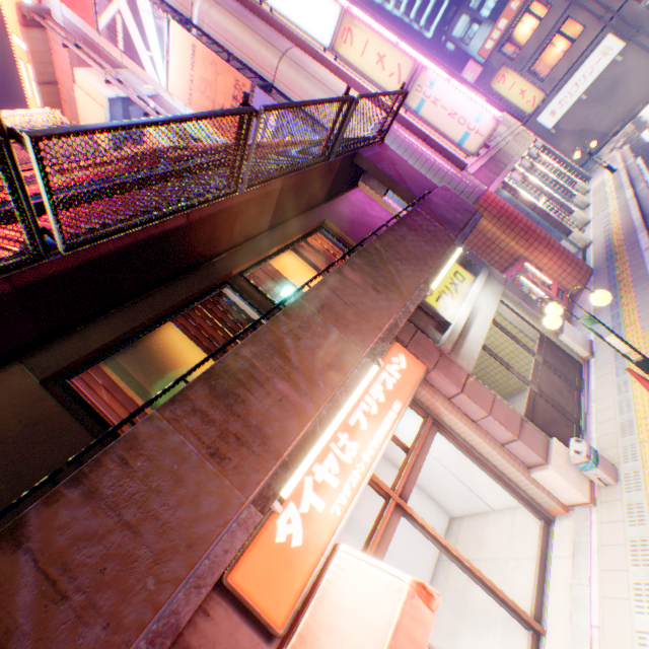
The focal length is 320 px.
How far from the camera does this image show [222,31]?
41.9ft

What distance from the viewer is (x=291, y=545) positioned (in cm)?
338

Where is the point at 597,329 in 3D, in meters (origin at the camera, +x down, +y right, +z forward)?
(0.12, 7.09, 8.41)

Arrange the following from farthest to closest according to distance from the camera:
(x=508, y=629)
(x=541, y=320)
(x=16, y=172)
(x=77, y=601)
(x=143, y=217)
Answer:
(x=541, y=320) → (x=508, y=629) → (x=143, y=217) → (x=16, y=172) → (x=77, y=601)

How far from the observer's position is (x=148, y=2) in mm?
12812

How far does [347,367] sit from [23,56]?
30949 mm

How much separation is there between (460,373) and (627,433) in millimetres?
2956

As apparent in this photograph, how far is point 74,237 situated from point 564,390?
350 inches

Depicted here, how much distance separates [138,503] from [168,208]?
10.3 feet

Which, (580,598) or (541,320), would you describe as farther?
(541,320)

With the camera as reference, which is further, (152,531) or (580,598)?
(580,598)

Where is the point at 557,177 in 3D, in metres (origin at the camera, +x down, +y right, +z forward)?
(-8.63, 13.71, 19.11)

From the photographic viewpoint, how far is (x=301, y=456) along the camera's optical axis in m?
2.93

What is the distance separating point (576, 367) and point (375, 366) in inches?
244

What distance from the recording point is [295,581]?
10.6 feet

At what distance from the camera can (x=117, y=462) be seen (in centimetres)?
237

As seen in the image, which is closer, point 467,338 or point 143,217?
point 143,217

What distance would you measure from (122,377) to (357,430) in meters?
3.36

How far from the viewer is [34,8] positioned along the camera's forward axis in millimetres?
15125

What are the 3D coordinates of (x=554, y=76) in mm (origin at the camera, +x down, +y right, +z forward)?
(-19937, 18469, 26094)

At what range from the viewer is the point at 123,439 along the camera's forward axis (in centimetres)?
247

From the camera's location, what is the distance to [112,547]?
2.11m

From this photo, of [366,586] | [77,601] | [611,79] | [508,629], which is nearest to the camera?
[77,601]
